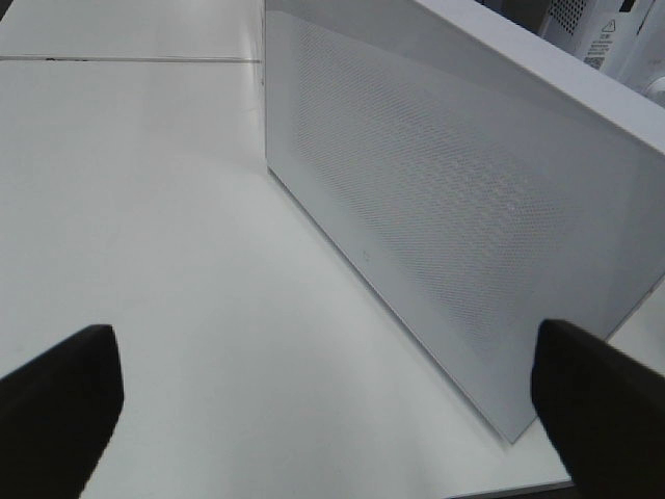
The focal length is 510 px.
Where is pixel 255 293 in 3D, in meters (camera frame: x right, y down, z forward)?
(-0.066, 0.058, 0.447)

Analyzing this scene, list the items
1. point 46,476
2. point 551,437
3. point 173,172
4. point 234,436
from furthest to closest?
point 173,172 → point 234,436 → point 551,437 → point 46,476

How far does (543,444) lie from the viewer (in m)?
0.38

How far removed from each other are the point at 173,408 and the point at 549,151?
0.30 metres

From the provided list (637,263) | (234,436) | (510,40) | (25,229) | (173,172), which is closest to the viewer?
(637,263)

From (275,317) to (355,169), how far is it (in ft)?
0.46

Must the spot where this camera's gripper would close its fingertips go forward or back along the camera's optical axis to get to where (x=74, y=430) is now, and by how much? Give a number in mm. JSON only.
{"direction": "back", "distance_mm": 21}

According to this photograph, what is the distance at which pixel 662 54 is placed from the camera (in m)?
0.49

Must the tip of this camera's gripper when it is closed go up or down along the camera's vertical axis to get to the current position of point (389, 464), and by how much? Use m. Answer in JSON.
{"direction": "down", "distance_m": 0.133}

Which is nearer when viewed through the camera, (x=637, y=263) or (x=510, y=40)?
(x=637, y=263)

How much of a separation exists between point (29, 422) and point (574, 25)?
0.58 metres

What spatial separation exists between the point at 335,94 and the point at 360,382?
0.724 feet

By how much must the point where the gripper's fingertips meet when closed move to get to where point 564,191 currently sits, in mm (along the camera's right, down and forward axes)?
(112, -48, 125)

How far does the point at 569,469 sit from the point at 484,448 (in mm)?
291

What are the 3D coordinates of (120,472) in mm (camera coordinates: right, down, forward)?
(-139, 162, 342)

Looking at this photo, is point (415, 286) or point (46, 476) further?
point (415, 286)

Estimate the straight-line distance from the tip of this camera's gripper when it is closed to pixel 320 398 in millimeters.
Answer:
283

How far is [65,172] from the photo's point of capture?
1.746ft

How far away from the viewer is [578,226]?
246 millimetres

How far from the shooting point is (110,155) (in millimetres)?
555

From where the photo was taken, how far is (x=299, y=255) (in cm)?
47.9

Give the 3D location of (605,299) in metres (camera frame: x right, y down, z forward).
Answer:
(0.132, 0.035, 0.249)

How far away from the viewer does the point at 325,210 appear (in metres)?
0.47

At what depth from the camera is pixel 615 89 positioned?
0.758ft

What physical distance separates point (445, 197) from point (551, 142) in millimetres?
86

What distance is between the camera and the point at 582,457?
103 millimetres
